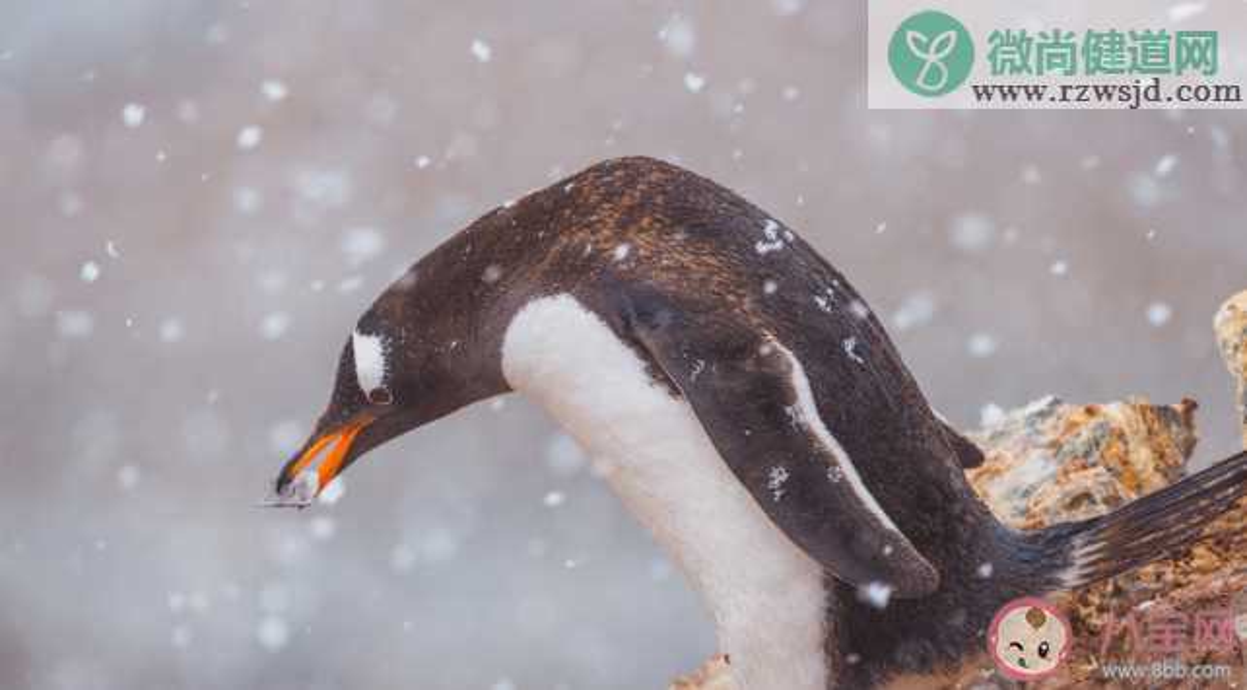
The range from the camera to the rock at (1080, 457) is 1520 millimetres.
